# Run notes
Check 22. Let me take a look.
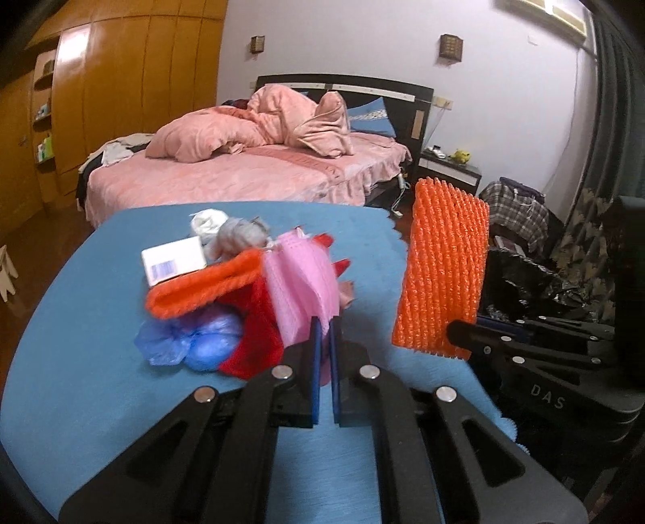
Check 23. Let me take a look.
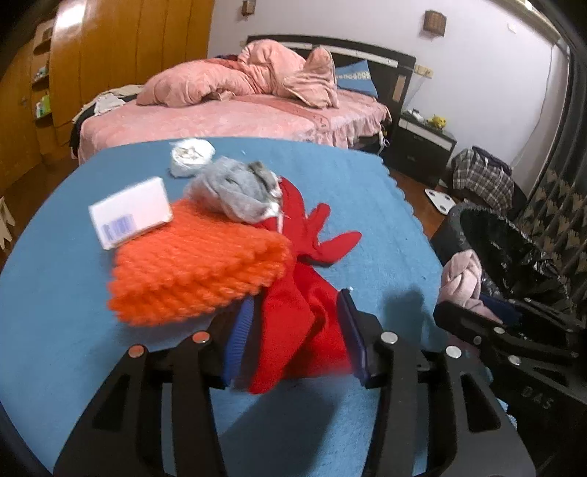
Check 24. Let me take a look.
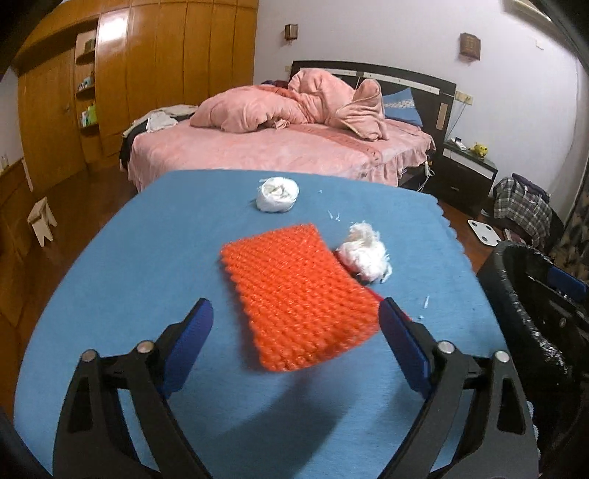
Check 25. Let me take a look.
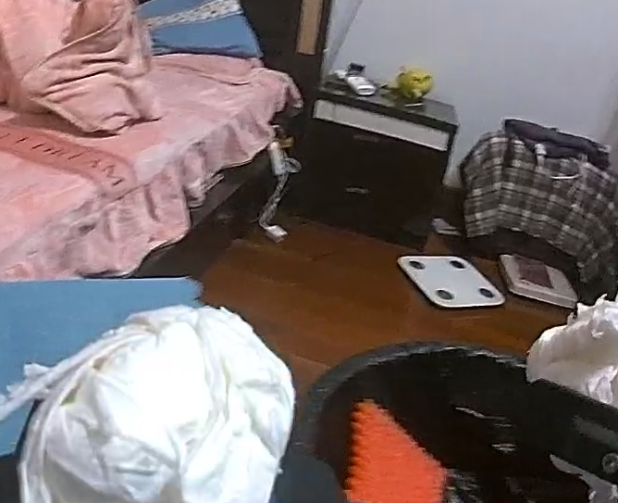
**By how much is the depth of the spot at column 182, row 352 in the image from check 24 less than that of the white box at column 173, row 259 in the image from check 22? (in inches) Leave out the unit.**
4

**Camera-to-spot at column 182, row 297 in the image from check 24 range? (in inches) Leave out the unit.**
8

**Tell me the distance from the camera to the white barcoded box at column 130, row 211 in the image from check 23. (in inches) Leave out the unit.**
5

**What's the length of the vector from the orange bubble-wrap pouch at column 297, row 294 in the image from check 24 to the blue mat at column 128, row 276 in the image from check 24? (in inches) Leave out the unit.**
8

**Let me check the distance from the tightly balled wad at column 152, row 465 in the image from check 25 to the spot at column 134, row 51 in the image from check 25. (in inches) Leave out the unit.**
51

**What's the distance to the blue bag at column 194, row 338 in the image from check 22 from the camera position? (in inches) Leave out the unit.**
7

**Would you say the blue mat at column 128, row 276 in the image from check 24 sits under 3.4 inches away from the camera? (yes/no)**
No

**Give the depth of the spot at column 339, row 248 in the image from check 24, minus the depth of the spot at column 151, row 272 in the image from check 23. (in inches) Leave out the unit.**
5

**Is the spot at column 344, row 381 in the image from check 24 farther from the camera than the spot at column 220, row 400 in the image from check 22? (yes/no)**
Yes

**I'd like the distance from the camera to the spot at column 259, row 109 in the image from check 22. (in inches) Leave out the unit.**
46

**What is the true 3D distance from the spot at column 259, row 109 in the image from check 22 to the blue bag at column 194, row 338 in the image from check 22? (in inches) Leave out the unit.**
55

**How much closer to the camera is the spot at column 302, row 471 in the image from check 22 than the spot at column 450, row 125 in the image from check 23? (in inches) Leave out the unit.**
52

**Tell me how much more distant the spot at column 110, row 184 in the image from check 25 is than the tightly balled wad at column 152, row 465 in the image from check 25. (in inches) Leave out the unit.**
35

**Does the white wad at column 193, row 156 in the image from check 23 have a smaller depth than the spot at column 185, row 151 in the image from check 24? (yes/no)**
Yes

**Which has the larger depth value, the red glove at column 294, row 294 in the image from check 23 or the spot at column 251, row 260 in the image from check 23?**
red glove at column 294, row 294 in the image from check 23

